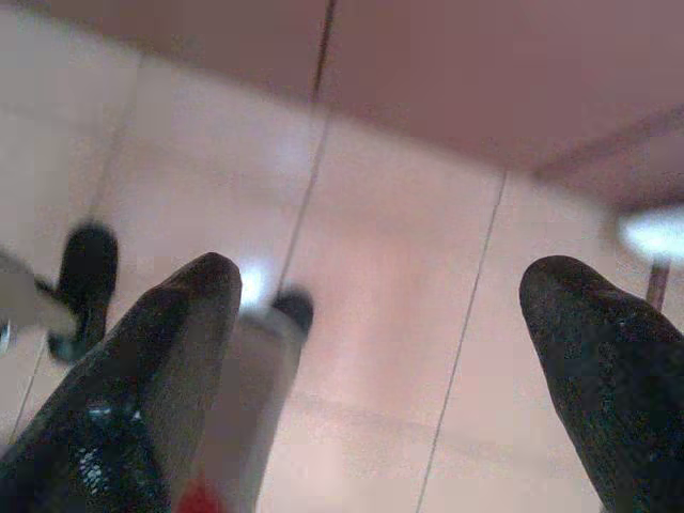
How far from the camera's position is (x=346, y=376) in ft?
2.126

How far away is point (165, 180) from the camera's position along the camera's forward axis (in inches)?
24.42

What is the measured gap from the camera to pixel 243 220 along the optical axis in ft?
2.072

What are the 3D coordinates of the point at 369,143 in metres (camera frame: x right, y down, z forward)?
(0.042, -0.161, 0.658)

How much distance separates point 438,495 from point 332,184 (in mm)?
504

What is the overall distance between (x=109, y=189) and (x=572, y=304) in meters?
0.656

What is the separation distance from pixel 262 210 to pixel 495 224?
0.365 meters

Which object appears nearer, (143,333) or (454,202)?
(143,333)

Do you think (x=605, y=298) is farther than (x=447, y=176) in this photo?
No

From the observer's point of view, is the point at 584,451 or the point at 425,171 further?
the point at 425,171

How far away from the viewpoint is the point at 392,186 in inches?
26.08

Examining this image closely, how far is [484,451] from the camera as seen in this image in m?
0.666

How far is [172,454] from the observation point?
0.216ft

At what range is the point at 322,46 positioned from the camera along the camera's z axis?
47.4 centimetres

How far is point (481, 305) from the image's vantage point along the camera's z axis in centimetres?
68.5

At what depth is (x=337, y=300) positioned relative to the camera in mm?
647

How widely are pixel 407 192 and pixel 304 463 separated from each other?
1.427 ft

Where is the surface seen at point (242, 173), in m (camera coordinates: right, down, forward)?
(-0.146, -0.111, 0.633)

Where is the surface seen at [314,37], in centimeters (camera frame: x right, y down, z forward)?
(-2.9, -22.6, 46.1)

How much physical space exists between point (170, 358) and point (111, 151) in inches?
25.36

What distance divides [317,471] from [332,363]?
16.2cm
